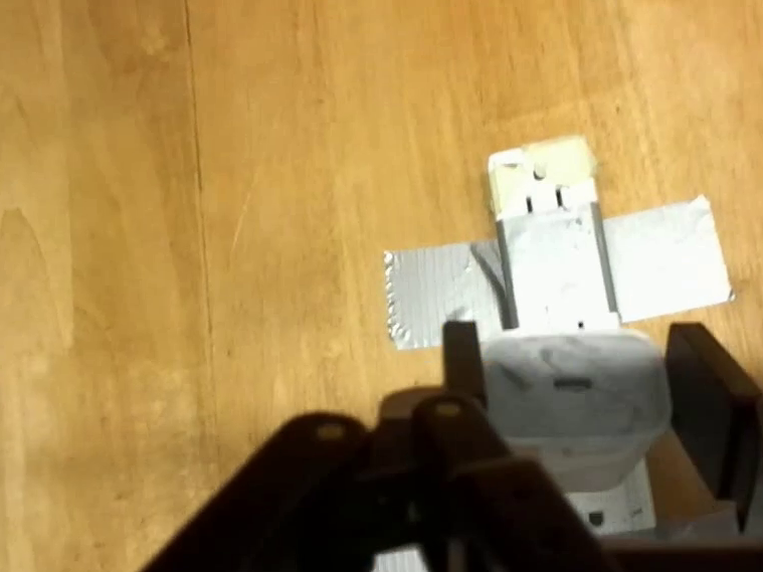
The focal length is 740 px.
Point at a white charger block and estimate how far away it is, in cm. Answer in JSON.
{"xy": [579, 393], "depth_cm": 16.1}
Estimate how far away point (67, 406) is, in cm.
38.5
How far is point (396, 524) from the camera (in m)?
0.119
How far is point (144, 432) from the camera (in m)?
0.372
